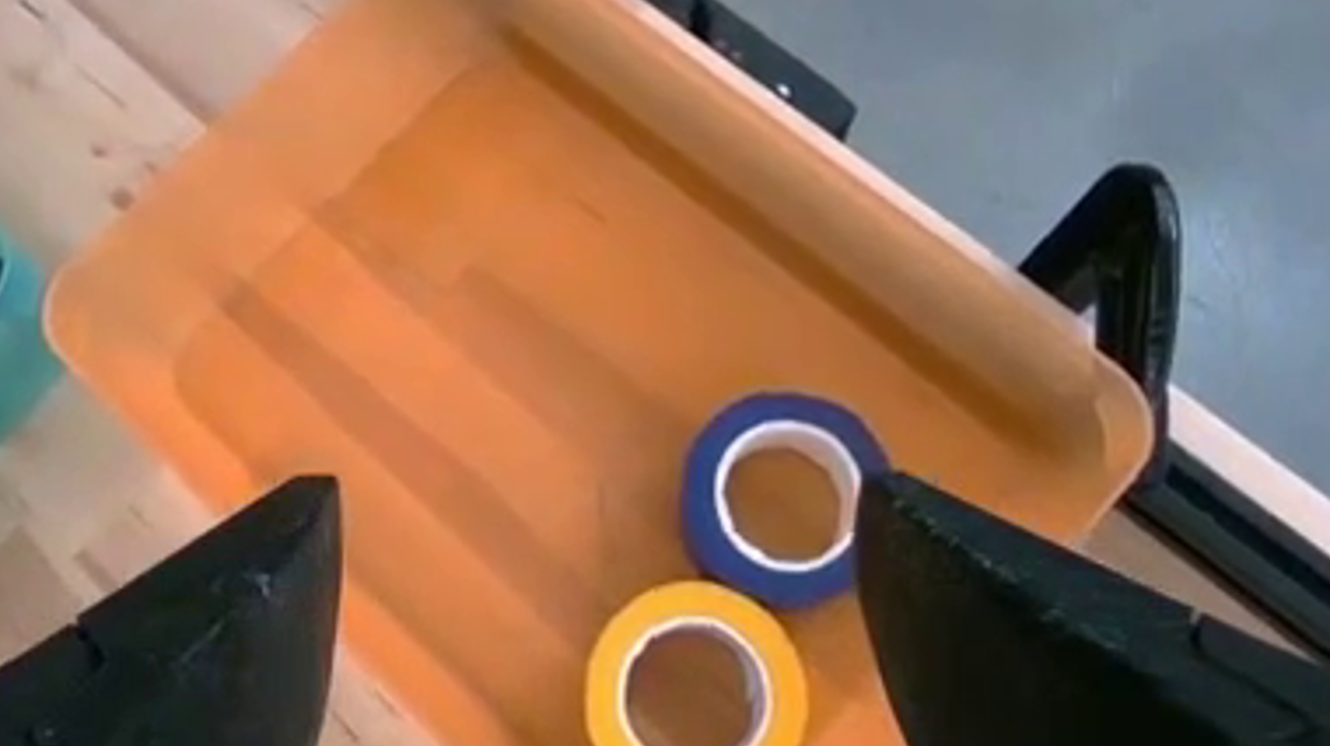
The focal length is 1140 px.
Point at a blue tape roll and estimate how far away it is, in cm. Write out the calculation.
Location: (778, 422)
Endpoints: (748, 592), (807, 397)
Size in the image = sqrt((807 - 748)^2 + (592 - 397)^2) = 204 px
Actual size ≈ 6.0 cm
Distance from the camera = focal length * actual size / size in the image = 1140 * 6.0 / 204 = 33.5 cm
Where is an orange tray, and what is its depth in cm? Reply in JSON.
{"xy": [498, 246], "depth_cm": 38.7}
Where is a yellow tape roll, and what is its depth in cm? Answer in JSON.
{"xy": [684, 607], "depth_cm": 31.9}
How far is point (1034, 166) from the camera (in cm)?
129.3
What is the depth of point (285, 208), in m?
0.38
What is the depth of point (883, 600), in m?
0.10
